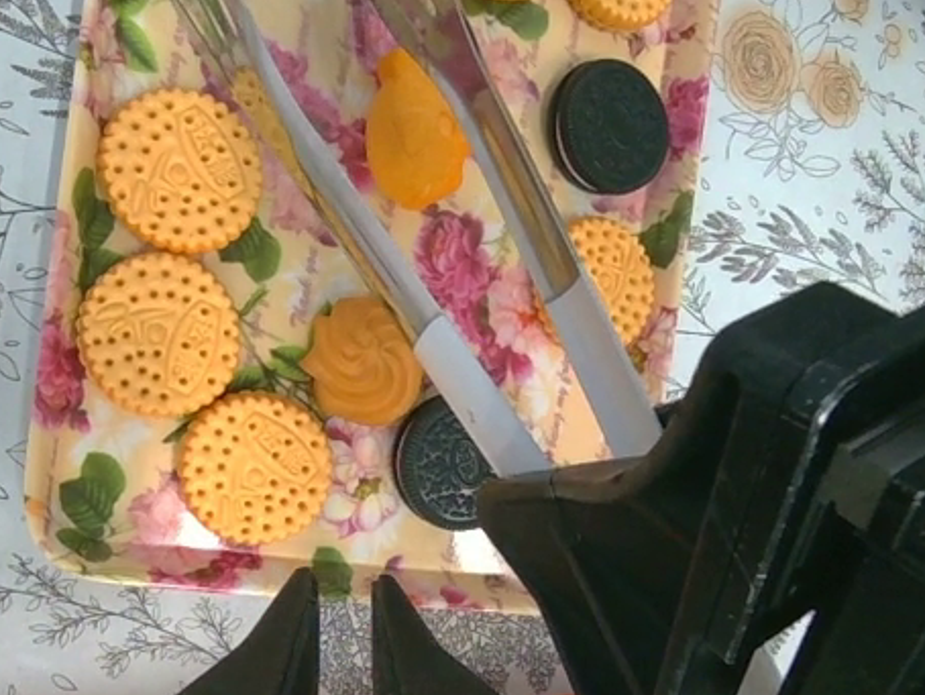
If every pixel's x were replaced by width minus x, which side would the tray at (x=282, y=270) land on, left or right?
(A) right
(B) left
(A)
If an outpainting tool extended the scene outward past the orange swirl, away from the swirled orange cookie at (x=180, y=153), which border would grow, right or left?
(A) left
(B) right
(B)
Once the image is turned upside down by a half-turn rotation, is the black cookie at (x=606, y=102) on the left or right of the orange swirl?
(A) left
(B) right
(A)
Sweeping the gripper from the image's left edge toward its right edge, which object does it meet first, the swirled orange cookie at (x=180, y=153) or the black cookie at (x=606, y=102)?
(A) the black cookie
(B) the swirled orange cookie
(B)
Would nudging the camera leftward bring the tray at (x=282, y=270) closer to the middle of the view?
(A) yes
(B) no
(A)
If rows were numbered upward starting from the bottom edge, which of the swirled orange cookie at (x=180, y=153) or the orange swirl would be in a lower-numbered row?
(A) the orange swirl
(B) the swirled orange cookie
(A)
